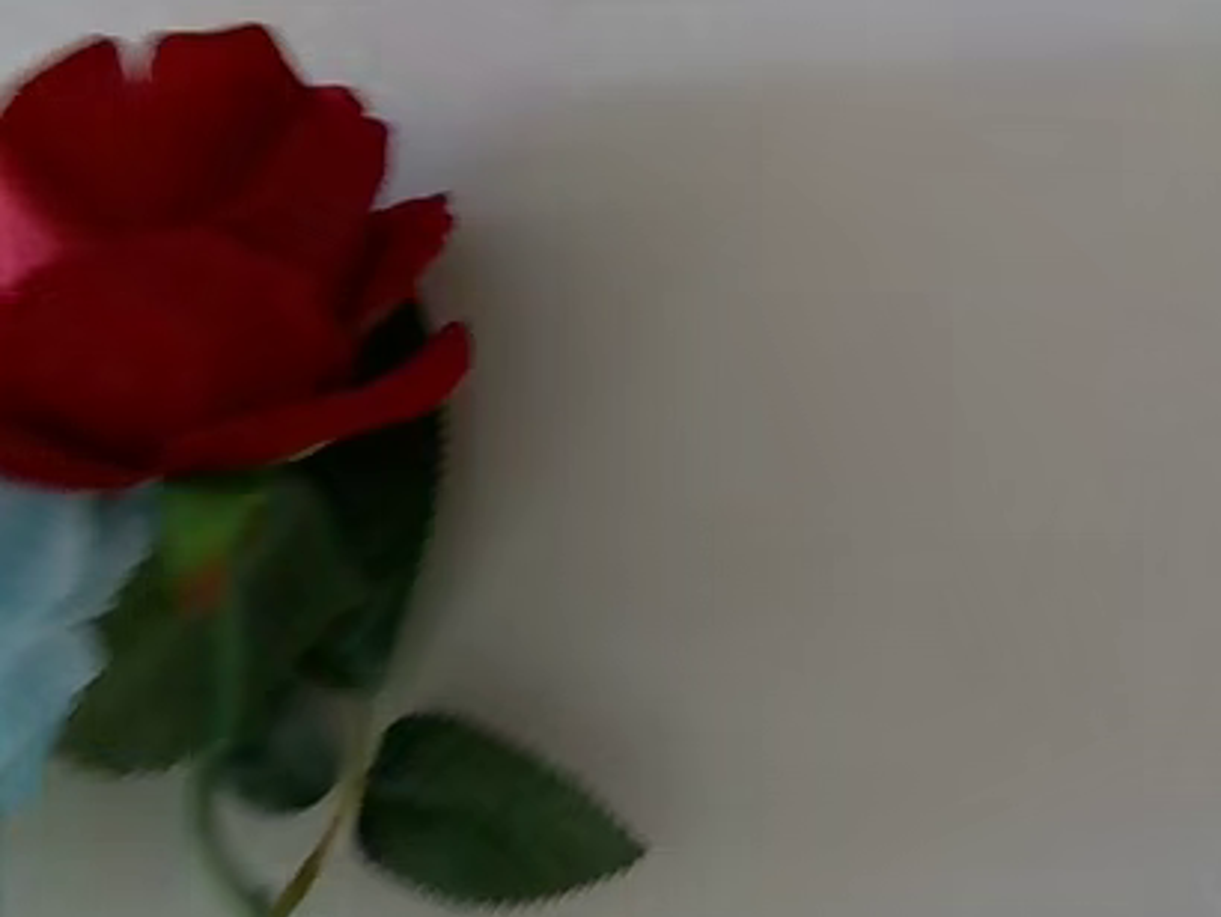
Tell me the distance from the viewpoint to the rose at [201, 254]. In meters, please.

0.155

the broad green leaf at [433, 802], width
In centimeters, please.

3.1

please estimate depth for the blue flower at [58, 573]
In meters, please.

0.153

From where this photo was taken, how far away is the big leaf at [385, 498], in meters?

0.215

